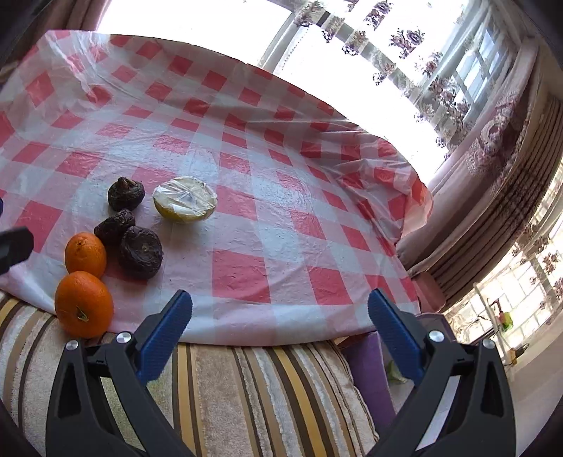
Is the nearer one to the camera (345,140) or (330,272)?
(330,272)

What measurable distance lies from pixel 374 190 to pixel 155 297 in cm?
50.5

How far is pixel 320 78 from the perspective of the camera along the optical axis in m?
0.60

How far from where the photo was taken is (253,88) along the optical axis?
0.52 metres

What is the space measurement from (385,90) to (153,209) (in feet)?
2.89

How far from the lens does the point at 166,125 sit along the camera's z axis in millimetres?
340

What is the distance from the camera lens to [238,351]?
0.15 m

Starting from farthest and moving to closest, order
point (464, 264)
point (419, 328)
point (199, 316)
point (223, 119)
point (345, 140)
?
point (464, 264), point (345, 140), point (223, 119), point (199, 316), point (419, 328)

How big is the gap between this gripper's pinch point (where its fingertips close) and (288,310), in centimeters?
8.1

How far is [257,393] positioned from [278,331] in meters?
0.07

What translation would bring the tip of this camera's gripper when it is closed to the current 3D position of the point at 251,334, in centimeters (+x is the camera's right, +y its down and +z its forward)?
(-2.6, 4.9, 3.6)

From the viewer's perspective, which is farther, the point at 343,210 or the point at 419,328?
the point at 343,210

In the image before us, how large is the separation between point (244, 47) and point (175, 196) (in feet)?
2.24

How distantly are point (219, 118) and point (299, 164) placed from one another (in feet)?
0.78

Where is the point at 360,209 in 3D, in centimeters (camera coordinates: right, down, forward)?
(19.3, -5.3, 50.1)

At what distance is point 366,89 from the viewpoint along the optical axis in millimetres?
637

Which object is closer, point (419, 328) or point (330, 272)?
point (419, 328)

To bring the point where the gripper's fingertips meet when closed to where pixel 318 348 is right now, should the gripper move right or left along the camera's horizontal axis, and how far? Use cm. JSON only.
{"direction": "right", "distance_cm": 3.9}

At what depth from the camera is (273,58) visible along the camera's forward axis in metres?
0.56

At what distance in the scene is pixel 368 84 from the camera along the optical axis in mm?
621

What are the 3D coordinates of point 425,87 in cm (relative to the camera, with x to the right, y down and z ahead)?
(65.9, -65.3, 65.4)

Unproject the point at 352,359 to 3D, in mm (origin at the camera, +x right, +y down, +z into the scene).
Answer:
(91, 161, 228)

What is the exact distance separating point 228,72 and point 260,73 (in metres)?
0.09

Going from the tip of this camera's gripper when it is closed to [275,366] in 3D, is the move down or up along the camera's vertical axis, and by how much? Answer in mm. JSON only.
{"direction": "down", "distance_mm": 73}

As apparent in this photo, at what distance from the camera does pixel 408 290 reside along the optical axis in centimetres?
34.8

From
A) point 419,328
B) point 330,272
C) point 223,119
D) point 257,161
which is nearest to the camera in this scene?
point 419,328

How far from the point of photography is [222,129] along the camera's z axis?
44.4 centimetres
